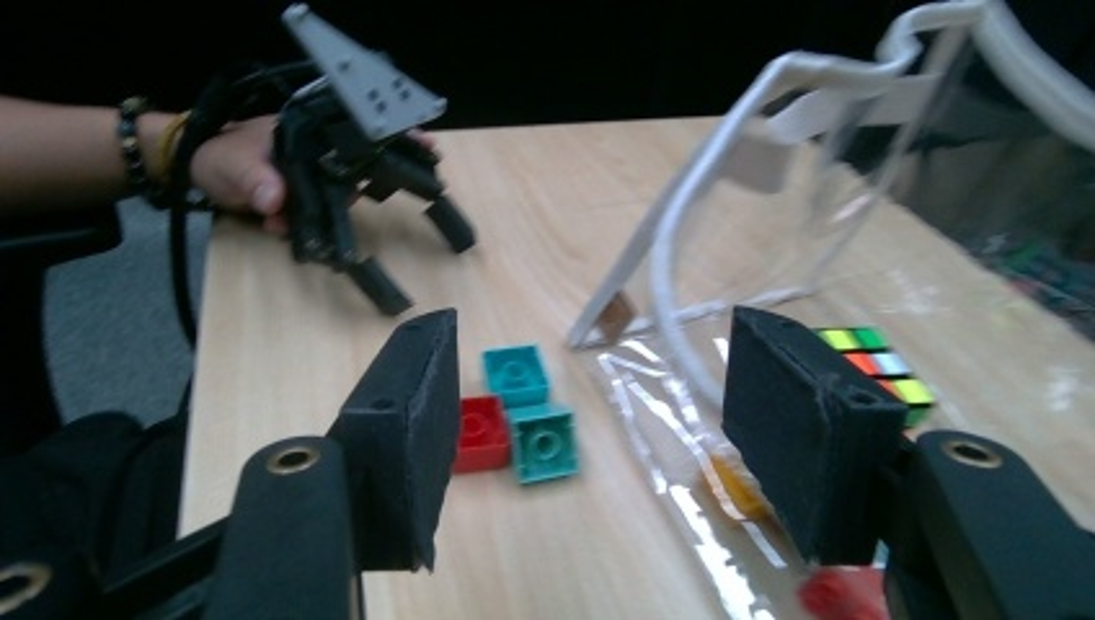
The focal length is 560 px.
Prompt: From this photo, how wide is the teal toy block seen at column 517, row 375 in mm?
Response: 33 millimeters

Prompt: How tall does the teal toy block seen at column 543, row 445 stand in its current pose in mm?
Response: 31 millimeters

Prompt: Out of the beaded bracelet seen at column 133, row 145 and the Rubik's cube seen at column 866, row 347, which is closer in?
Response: the Rubik's cube

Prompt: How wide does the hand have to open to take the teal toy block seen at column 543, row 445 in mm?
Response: 30 millimeters

